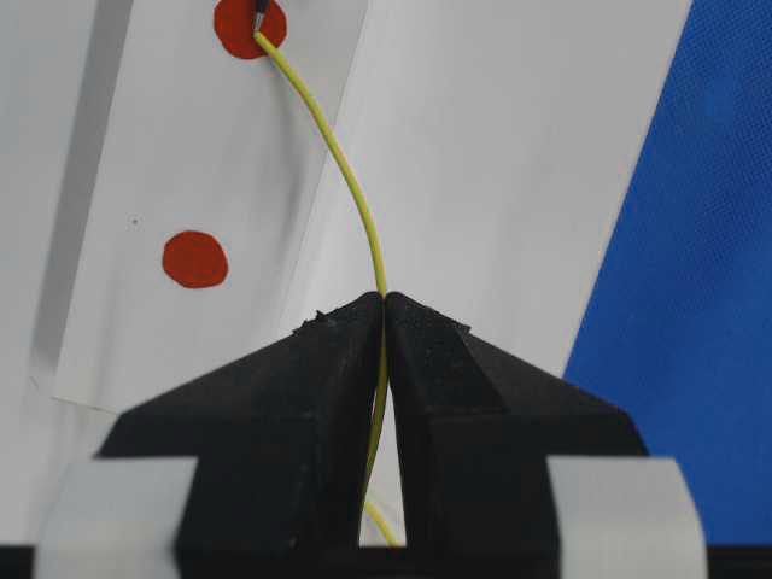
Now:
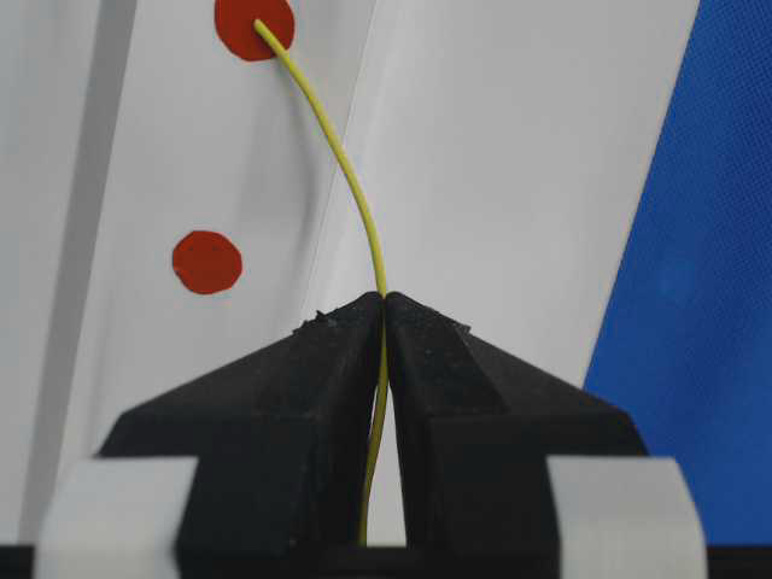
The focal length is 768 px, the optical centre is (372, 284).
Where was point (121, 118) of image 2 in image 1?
out of view
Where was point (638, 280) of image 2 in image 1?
[679, 94]
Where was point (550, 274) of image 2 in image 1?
[591, 80]
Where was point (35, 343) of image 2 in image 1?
[64, 119]
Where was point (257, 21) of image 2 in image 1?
out of view
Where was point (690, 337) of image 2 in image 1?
[727, 158]
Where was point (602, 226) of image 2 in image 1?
[646, 32]
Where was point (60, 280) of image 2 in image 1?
[94, 52]
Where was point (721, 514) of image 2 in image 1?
[749, 347]
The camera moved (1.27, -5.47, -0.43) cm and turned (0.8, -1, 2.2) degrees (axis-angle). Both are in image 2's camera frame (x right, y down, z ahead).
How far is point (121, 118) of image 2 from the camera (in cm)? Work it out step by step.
Same point in image 1: out of view, so can't triangulate
Depth: about 18.5 cm
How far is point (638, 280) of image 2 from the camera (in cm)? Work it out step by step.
Same point in image 1: (679, 94)
Lens distortion: small
Without the rotation = (679, 94) rotated by (-0.8, 1, -2.2) degrees = (686, 92)
Parallax in y = 92 - 280 = -188 px
Pixels from centre = 92 - 284 = -192 px
Depth = (focal length * move down - pixels from centre * move ahead) / parallax = (768 * (-5.47) - (-192) * (-0.43)) / (-188) = (-4200.96 - 82.56) / (-188) = -4283.52 / (-188) = 22.8 cm
